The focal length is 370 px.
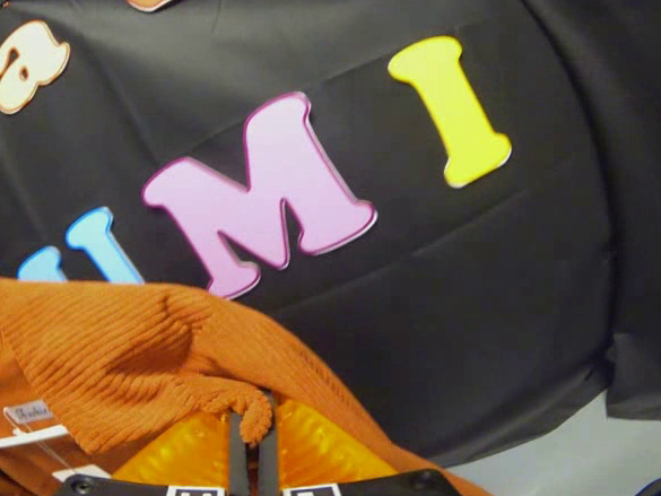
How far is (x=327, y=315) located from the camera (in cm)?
65.4

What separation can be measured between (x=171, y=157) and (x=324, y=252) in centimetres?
33.7

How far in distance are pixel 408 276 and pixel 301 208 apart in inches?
9.43

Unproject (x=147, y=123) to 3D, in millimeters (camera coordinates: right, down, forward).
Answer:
(-329, -261, 566)

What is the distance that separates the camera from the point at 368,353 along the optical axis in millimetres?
686

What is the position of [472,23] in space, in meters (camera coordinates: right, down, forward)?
(0.320, -0.487, 0.553)

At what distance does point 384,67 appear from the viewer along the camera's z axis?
0.564 m

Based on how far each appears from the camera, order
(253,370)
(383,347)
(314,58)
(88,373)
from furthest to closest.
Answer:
1. (383,347)
2. (314,58)
3. (253,370)
4. (88,373)

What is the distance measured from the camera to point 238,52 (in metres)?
0.547

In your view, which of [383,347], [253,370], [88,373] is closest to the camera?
[88,373]

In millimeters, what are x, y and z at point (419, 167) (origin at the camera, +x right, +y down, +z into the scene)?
(161, -154, 608)

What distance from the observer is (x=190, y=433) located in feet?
0.327

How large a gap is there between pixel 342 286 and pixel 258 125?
0.348m

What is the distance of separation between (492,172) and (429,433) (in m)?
0.696

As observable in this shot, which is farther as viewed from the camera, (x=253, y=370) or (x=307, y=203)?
(x=307, y=203)

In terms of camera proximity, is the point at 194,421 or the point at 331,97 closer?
the point at 194,421

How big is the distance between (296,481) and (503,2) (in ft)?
2.950

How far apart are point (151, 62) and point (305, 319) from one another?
24.58 inches

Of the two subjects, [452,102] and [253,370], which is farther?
[452,102]

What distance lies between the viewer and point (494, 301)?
689 mm

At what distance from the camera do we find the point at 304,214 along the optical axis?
60.3 centimetres

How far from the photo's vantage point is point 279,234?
60.7cm

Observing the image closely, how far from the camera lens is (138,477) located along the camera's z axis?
69 mm
